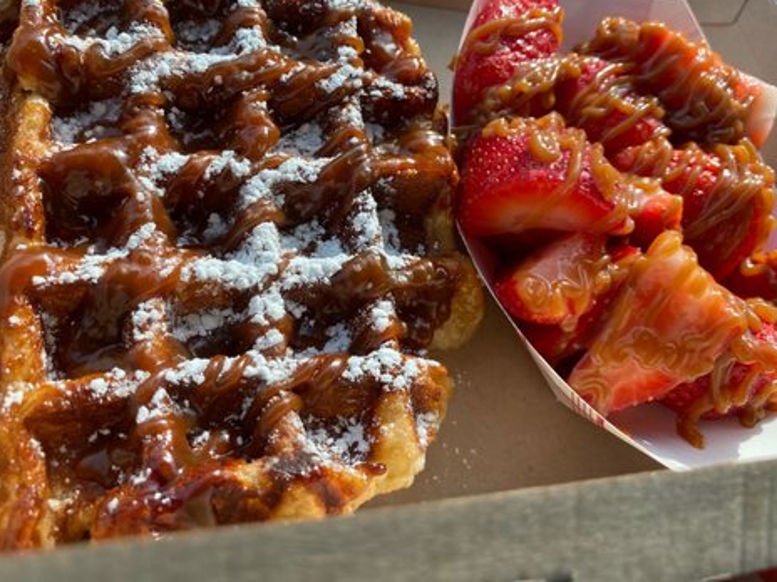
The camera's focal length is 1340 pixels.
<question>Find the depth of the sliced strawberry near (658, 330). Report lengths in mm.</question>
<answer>Maybe 265 millimetres.</answer>
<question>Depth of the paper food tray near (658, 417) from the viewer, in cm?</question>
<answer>Maybe 28.5 centimetres.</answer>
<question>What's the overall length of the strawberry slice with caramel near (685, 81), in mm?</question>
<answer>It's 44 millimetres long.</answer>
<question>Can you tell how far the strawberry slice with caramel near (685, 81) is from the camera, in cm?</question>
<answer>Close to 29.7 centimetres.</answer>
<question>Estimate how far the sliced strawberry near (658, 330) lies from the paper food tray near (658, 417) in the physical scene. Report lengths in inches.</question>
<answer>Close to 1.1 inches.</answer>
